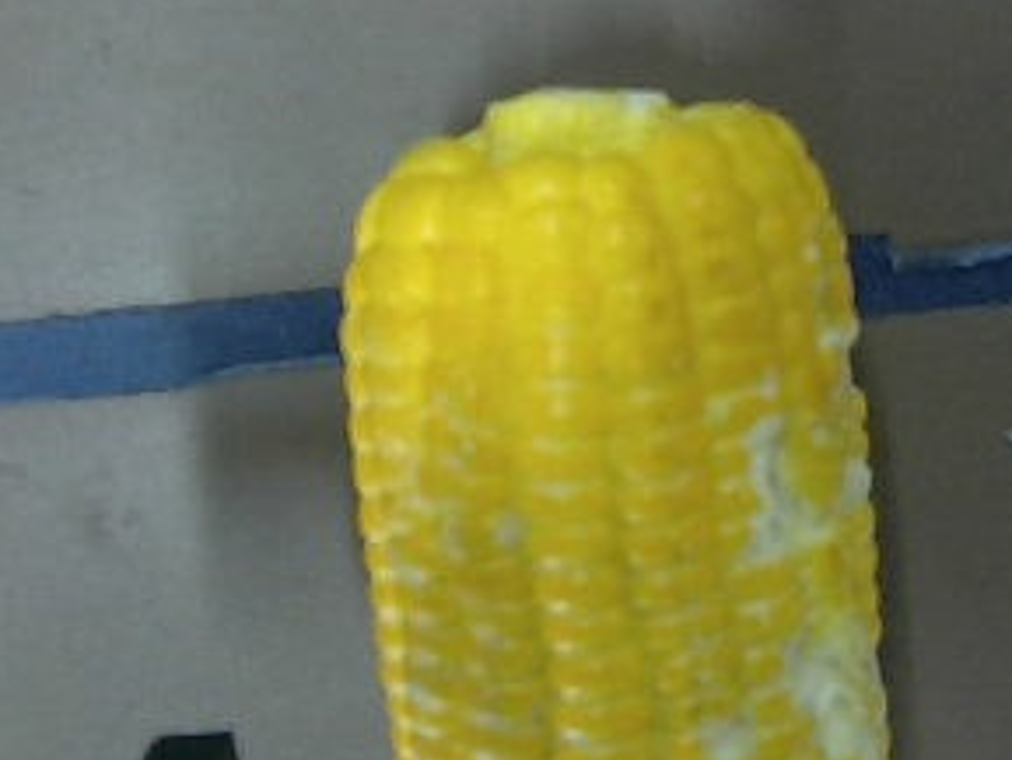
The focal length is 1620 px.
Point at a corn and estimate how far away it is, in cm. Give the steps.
Position in the image: (607, 425)
Endpoints: (373, 581), (872, 541)
Size in the image = √((872 - 373)² + (581 - 541)²) = 501 px
Actual size ≈ 4.9 cm
Distance from the camera = focal length × actual size / size in the image = 1620 × 4.9 / 501 = 15.8 cm
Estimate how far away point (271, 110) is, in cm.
18.7
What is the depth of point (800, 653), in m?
0.151
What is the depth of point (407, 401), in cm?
14.9
